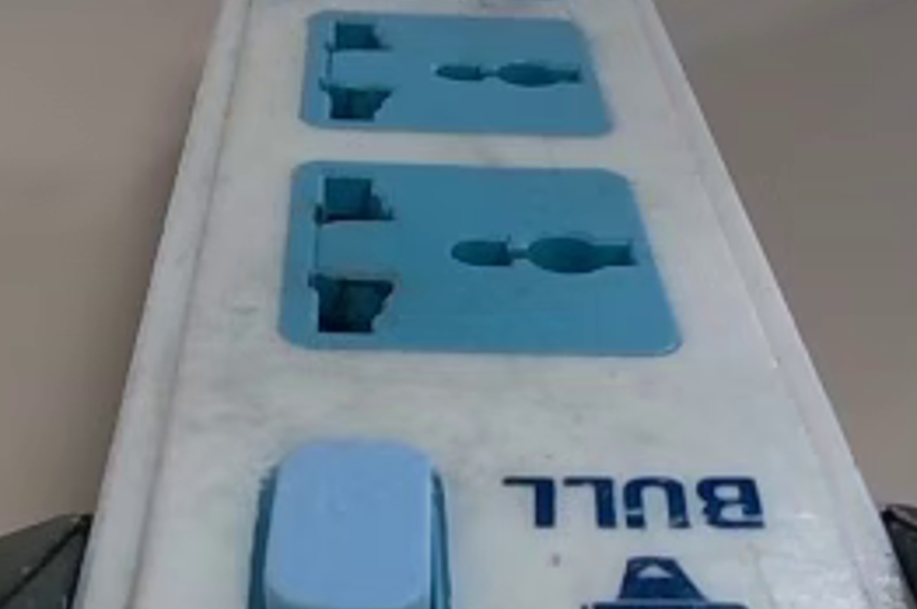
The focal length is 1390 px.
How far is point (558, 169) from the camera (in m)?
0.136
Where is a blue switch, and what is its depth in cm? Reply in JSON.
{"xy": [351, 544], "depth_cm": 8.8}
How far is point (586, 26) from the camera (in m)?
0.167
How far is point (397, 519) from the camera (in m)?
0.090
